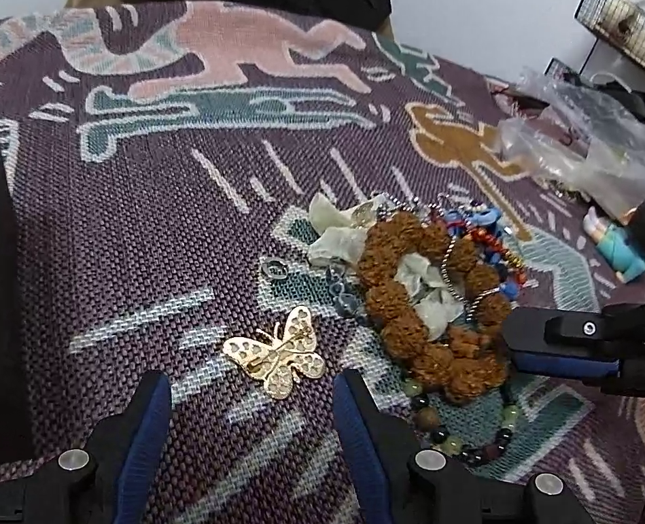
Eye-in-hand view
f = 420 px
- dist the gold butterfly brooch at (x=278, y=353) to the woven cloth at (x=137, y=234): 86 millimetres
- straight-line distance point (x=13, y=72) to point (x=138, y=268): 239 millimetres
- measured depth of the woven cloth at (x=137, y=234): 180 millimetres
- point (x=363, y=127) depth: 318 millimetres
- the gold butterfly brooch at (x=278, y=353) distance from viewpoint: 164 millimetres
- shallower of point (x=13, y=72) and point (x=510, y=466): point (x=510, y=466)
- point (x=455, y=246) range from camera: 211 millimetres
